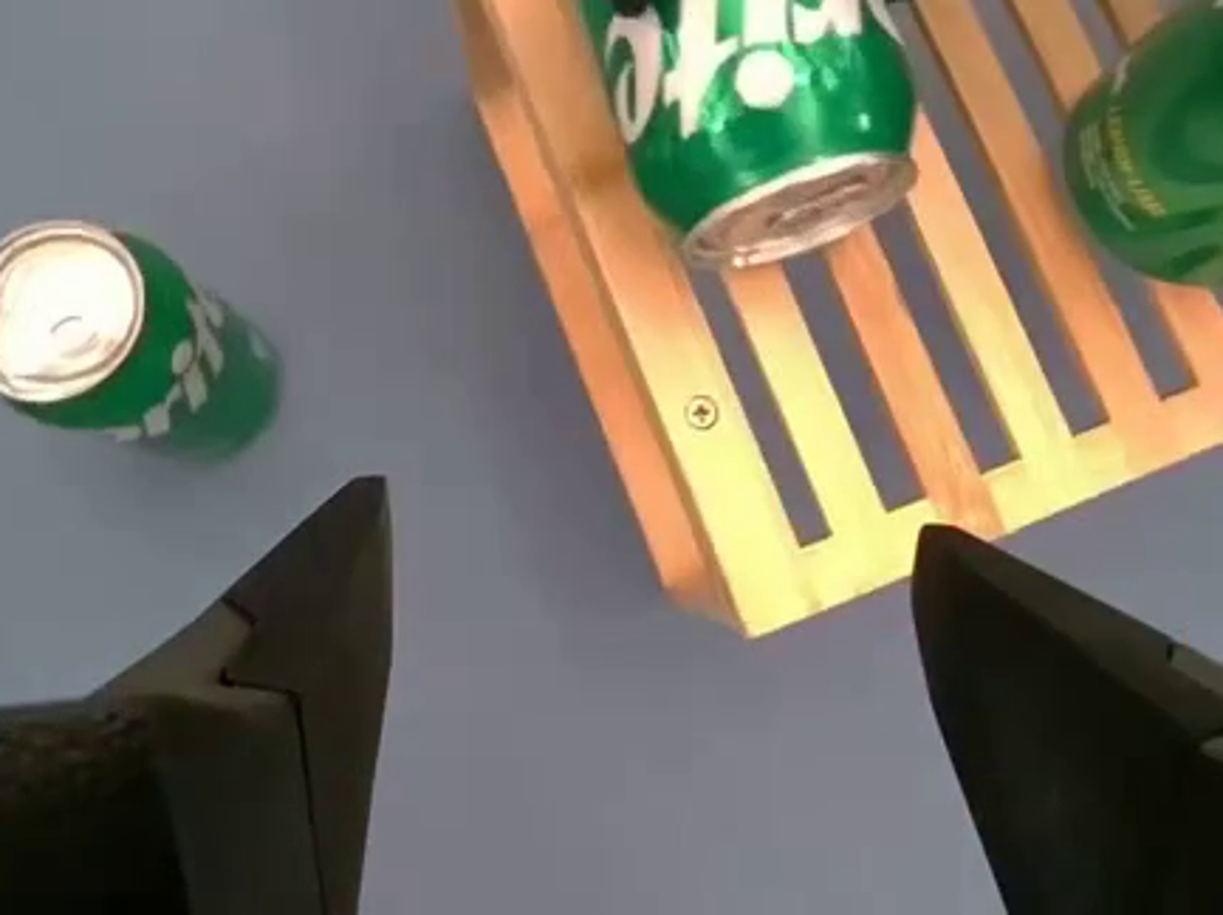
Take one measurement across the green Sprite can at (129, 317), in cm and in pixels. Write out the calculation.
Real size ~ 6.0 cm
Edges: (103, 431), (146, 243)
Size in pixels = sqrt((146 - 103)**2 + (431 - 243)**2) = 193 px
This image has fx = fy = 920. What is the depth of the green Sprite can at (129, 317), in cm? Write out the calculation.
Distance = focal length * real size / size in pixels = 920 * 6.0 / 193 = 28.6 cm
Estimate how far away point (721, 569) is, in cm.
22.6
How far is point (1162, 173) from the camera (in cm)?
20.5
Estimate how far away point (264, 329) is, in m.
0.385
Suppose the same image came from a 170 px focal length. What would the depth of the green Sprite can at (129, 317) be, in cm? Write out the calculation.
Distance = focal length * real size / size in pixels = 170 * 6.0 / 193 = 5.3 cm
